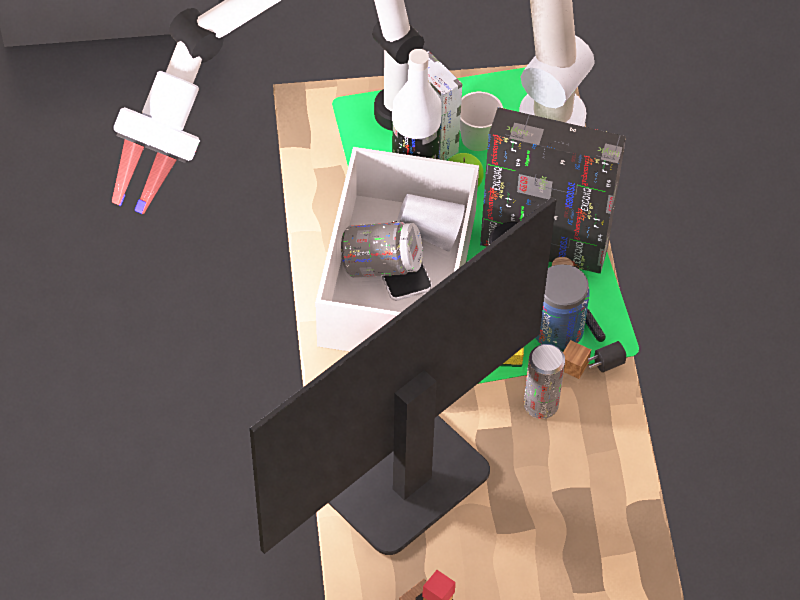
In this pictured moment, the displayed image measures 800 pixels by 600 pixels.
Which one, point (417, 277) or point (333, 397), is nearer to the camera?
point (333, 397)

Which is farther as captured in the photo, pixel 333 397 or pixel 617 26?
pixel 617 26

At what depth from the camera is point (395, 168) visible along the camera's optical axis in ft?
10.826

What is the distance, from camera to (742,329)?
13.970 feet

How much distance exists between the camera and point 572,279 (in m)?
3.140

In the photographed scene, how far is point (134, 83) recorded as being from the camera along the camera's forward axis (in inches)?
181.13

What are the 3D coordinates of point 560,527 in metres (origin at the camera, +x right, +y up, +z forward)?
(0.234, -0.332, 3.048)

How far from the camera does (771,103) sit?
4.593 meters

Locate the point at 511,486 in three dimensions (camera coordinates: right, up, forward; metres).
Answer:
(0.164, -0.275, 3.086)

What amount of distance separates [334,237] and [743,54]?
1779 millimetres

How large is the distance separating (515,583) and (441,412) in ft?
0.875

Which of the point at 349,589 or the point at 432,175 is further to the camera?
the point at 432,175

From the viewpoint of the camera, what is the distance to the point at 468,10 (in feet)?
15.530

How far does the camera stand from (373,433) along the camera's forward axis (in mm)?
2887

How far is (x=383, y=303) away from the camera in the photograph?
3.259 metres

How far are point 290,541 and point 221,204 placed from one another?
32.04 inches

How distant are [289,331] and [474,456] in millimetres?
1199

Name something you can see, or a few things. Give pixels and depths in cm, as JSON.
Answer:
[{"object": "can", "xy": [544, 381], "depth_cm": 305.8}, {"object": "jar", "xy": [564, 306], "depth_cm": 311.8}]
